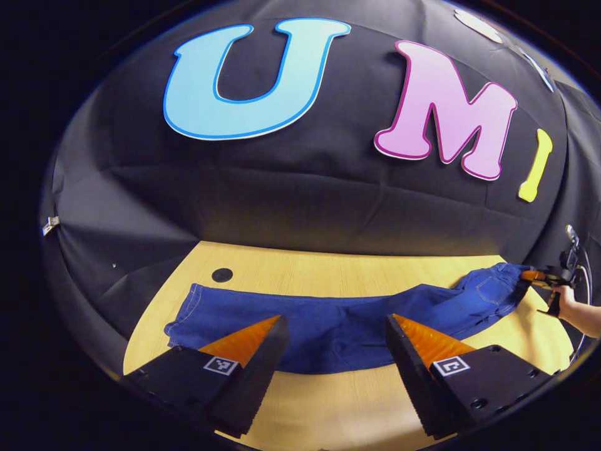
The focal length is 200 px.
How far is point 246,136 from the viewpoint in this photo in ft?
0.994

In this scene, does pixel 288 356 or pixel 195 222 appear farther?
pixel 195 222

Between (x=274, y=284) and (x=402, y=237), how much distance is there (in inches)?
13.50

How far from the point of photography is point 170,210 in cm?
45.5

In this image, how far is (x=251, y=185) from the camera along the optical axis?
1.266ft

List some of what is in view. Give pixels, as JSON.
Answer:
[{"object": "light wooden table", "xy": [339, 401]}]

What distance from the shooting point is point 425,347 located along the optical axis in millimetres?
78

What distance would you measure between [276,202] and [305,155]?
134 mm

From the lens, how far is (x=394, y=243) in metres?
0.476

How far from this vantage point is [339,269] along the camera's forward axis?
49.8cm

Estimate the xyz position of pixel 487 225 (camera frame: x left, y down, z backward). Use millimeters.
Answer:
(-517, -2, -380)

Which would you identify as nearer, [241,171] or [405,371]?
[405,371]

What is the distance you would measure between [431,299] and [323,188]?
0.358 meters

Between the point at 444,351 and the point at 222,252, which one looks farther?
the point at 222,252

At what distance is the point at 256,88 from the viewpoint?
9.77 inches

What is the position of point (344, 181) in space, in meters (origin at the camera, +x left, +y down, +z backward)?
(-0.081, -0.093, -0.360)

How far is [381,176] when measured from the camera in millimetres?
341

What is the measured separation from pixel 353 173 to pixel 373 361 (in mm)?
387
